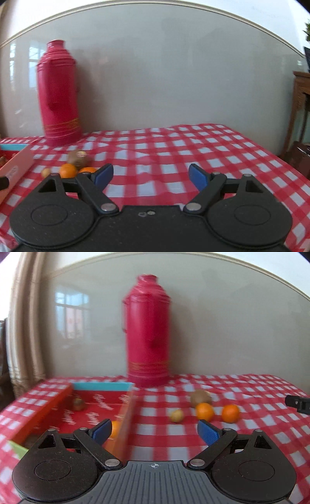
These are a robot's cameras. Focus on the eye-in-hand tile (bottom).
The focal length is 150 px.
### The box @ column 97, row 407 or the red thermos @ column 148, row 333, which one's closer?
the box

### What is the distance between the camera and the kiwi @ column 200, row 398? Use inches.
11.9 inches

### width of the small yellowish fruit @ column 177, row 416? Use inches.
1.1 inches

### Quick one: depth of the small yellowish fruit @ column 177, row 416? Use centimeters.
27.0 centimeters

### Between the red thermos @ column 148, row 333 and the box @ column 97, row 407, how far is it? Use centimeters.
23.4 centimeters

